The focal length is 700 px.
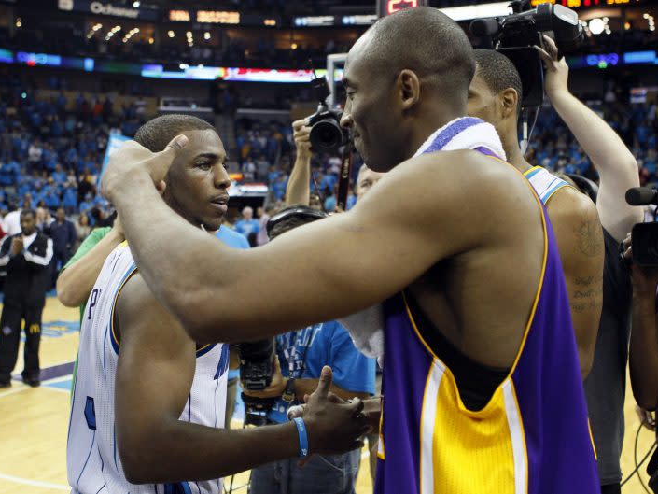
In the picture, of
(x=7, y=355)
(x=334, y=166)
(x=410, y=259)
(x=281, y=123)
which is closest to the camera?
(x=410, y=259)

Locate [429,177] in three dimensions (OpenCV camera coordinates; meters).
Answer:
(0.16, -0.11, 1.15)

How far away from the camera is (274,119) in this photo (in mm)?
32354

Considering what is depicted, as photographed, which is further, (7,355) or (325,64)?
(325,64)

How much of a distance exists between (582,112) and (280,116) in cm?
3080

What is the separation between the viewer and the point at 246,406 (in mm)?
2564

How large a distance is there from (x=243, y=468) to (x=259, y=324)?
2.12ft

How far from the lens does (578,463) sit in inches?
49.5

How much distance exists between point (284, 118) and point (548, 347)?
105ft

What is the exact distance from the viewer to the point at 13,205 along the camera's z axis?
15.1 meters

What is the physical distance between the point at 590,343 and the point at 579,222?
1.17ft

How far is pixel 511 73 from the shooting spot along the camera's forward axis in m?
2.40

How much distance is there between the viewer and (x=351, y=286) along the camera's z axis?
3.62ft

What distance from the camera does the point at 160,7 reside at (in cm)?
3296

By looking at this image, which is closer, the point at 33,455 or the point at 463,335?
the point at 463,335

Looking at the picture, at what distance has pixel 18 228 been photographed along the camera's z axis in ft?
45.0

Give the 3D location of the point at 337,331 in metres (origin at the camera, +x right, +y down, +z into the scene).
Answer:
(0.04, 0.36, 2.94)

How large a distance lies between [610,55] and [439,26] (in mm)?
26780

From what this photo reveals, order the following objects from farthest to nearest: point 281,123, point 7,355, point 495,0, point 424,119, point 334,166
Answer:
point 281,123
point 334,166
point 495,0
point 7,355
point 424,119

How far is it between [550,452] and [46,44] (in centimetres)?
3112

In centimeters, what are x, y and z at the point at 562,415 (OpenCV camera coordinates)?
(42, 30, 127)

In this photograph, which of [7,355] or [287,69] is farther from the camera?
[287,69]

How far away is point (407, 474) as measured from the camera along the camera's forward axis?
123cm
